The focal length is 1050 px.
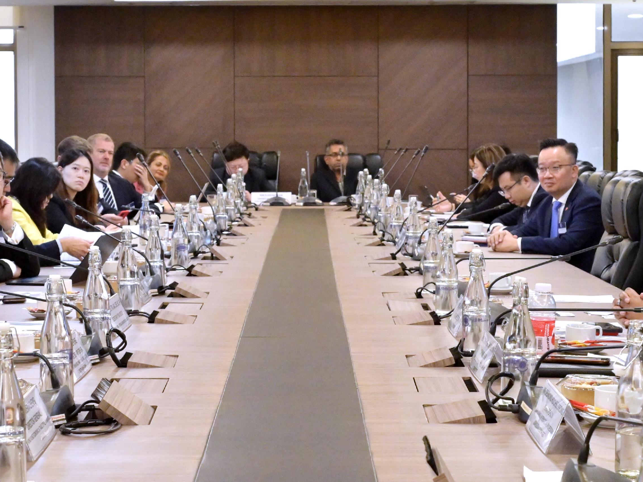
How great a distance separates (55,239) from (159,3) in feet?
17.9

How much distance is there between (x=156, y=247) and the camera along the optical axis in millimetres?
3435

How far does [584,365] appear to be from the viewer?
2.17 m

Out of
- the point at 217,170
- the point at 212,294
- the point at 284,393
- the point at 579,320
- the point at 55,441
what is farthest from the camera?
the point at 217,170

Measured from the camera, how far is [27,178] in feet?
15.2

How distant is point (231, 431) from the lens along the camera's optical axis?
67.6 inches

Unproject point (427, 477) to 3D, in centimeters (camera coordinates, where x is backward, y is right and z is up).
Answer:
(-150, 15, -34)

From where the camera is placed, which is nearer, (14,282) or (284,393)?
(284,393)

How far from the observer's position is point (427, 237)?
3706 millimetres

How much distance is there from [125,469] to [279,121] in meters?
8.74

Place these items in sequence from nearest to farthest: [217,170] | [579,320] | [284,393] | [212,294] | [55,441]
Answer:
[55,441] → [284,393] → [579,320] → [212,294] → [217,170]

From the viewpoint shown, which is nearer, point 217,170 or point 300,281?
point 300,281

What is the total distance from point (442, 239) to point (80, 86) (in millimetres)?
7395

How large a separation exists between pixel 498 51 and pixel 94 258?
8.09 meters

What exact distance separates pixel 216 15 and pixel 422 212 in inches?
160

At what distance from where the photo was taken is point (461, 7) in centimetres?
1005

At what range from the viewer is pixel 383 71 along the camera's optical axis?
10159mm

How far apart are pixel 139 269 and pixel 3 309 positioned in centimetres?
48

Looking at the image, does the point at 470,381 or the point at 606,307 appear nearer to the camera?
the point at 470,381

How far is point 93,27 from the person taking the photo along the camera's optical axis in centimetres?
996

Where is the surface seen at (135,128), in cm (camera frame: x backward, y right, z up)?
(-1009, -179, 109)

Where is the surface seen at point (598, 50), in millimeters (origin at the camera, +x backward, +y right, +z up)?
(-9826, 2564, 1764)

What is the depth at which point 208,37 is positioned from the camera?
1007 cm
